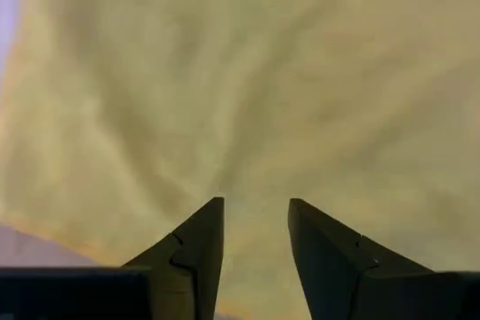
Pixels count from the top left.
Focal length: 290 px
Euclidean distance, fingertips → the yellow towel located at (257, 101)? 2.3 in
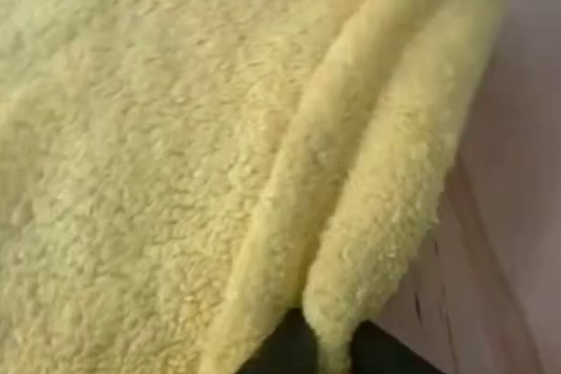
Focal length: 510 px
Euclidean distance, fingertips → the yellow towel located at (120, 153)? 2.4 in
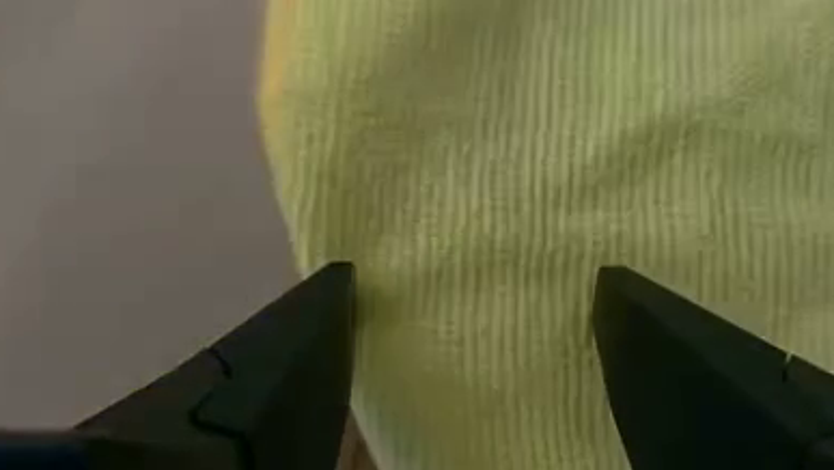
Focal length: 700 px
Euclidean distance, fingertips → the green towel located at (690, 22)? 2.2 in
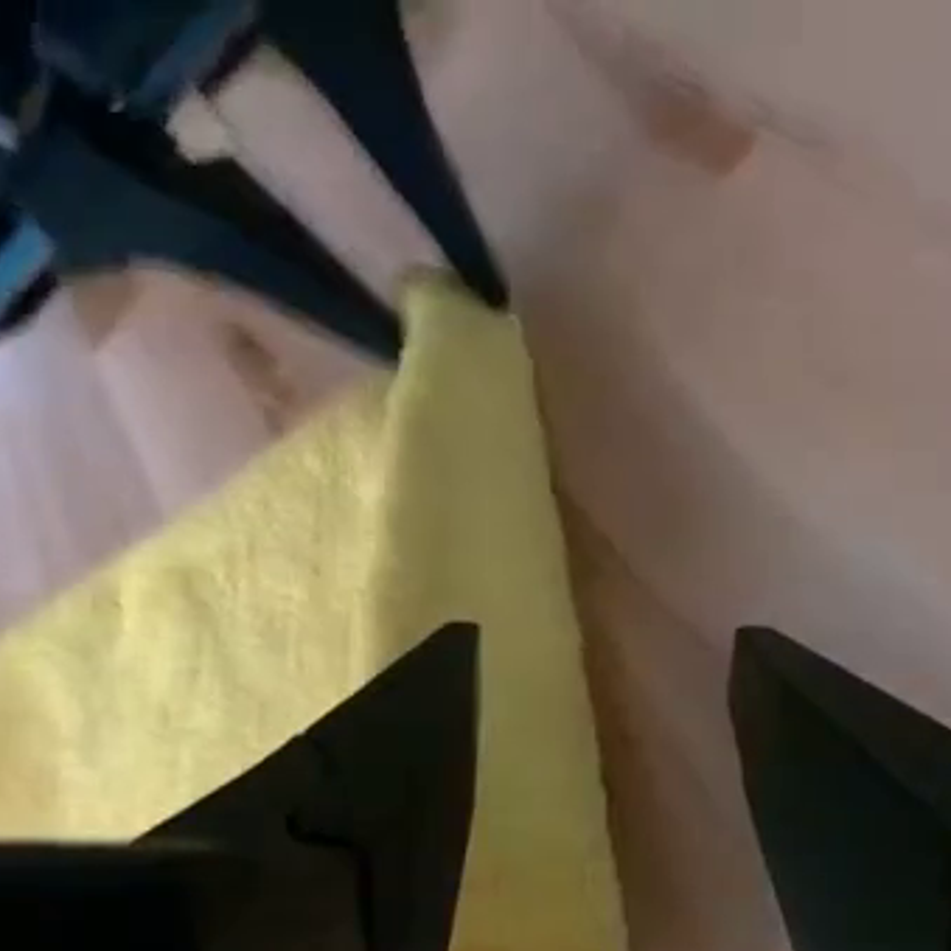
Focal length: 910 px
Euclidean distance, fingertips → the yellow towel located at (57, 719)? 7.2 in
